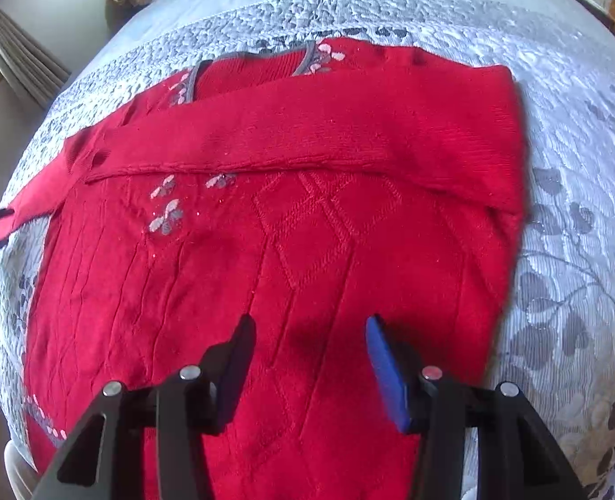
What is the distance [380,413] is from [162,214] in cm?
19.3

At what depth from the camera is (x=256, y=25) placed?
295mm

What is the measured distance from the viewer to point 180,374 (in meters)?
0.07

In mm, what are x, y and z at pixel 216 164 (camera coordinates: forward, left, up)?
(184, 66, 62)

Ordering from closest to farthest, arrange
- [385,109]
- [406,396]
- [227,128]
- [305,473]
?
[406,396], [305,473], [385,109], [227,128]

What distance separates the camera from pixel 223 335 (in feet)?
0.46

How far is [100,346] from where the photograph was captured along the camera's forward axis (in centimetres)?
15.2

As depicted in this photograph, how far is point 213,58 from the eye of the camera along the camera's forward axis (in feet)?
0.92

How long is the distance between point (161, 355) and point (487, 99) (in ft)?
0.93

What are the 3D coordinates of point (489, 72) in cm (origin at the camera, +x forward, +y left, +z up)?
(14.8, -14.6, 14.4)

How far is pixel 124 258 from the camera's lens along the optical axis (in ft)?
0.58

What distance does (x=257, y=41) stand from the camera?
0.891 ft

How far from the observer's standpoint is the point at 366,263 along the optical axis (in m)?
0.14

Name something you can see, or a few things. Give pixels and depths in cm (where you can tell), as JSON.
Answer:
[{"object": "red knit sweater", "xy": [293, 248], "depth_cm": 15.0}, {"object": "curtain", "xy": [21, 65]}]

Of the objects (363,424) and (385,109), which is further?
(385,109)

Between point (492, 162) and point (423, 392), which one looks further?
point (492, 162)

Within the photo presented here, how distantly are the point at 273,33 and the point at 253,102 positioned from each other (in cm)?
17.0

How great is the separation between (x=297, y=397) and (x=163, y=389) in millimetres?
71
